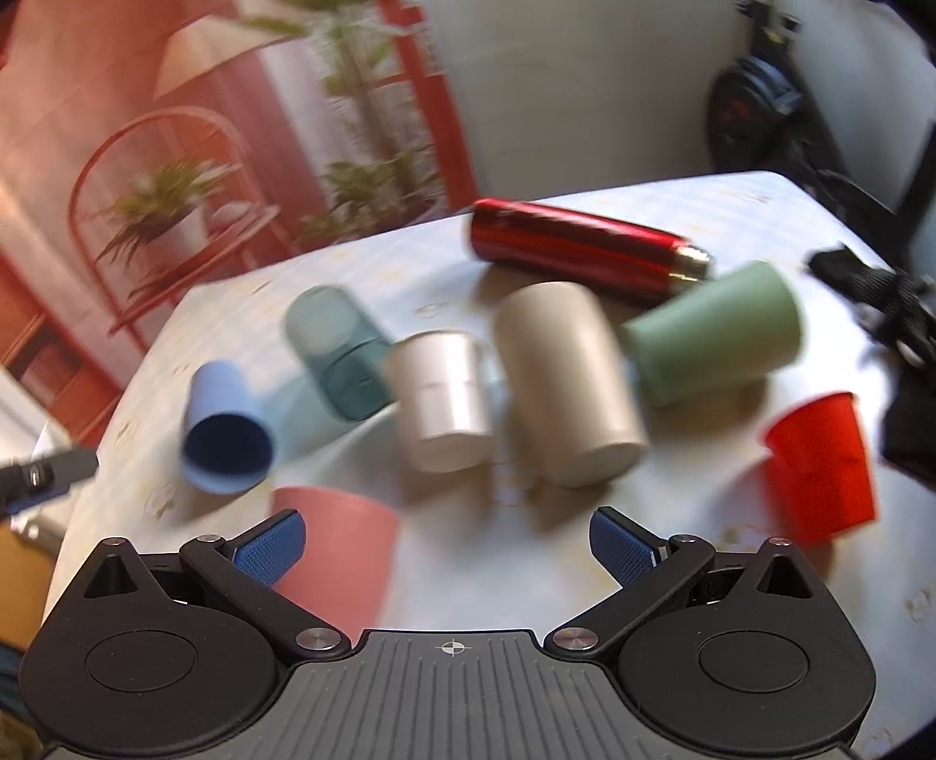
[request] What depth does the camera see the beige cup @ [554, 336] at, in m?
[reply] It's about 0.236 m away.
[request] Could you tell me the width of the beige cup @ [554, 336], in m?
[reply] Looks like 0.065 m.
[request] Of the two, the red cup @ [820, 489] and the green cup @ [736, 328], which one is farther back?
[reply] That would be the green cup.
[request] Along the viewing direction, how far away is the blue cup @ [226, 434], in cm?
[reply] The camera is 33.4 cm from the blue cup @ [226, 434].
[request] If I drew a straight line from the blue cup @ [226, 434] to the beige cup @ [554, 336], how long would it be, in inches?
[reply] Straight line: 10.7 in.
